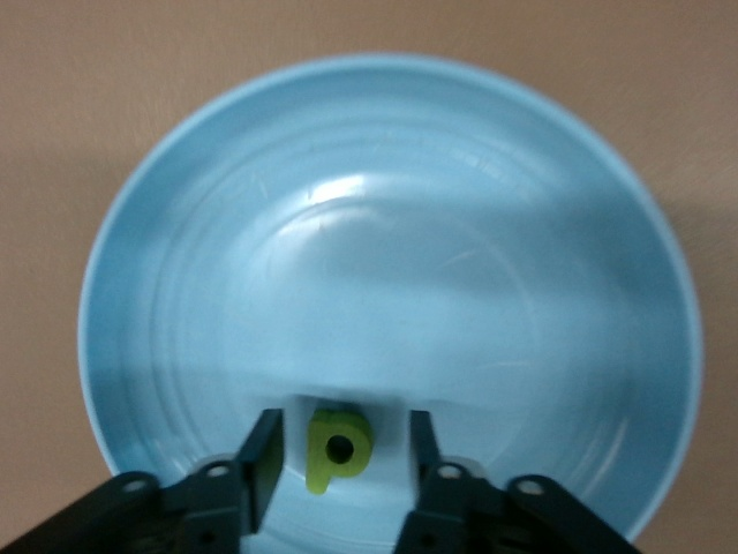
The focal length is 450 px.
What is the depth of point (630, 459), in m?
0.149
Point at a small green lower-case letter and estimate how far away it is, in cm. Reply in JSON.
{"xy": [339, 435], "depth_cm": 16.5}
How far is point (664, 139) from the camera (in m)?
0.146
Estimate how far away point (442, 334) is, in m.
0.161
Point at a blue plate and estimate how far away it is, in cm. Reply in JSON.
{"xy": [390, 236], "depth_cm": 15.6}
